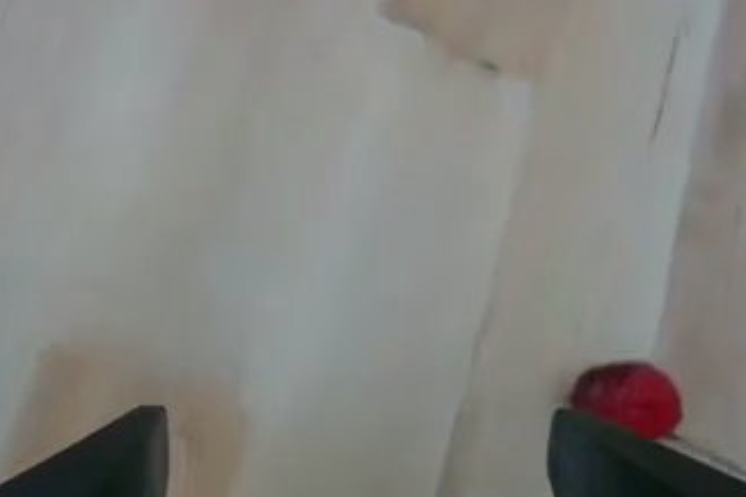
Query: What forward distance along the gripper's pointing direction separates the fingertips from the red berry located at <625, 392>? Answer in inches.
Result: Approximately 1.8 inches
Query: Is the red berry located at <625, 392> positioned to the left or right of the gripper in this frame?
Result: Right
